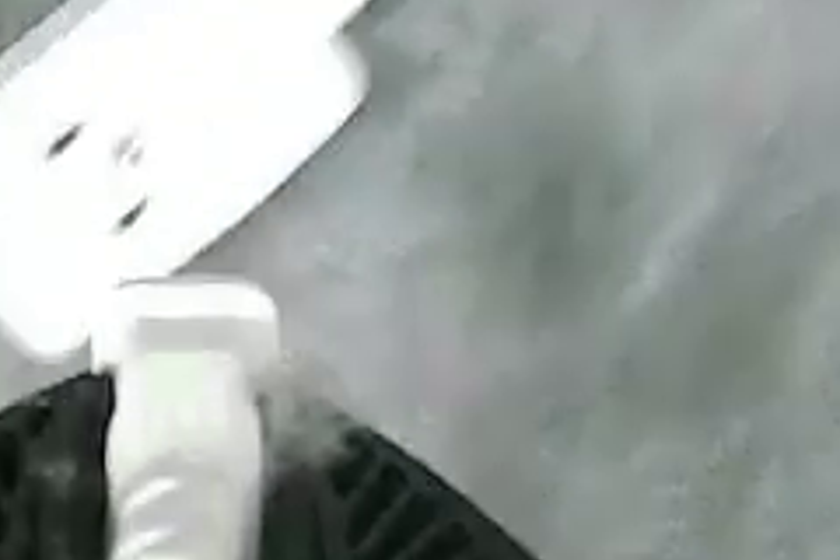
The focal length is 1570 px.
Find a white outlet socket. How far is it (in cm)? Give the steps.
Position in the image: (134, 127)
Opposite edges: (63, 6), (240, 218)
Size in the image = √((240 − 63)² + (218 − 6)²) = 276 px
Actual size ≈ 3.5 cm
Distance = focal length × actual size ÷ size in the image = 1570 × 3.5 ÷ 276 = 19.9 cm
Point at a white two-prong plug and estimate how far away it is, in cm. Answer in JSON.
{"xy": [183, 355], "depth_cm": 13.1}
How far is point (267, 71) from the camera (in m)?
0.19
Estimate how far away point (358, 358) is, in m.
0.21
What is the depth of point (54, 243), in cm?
19.9
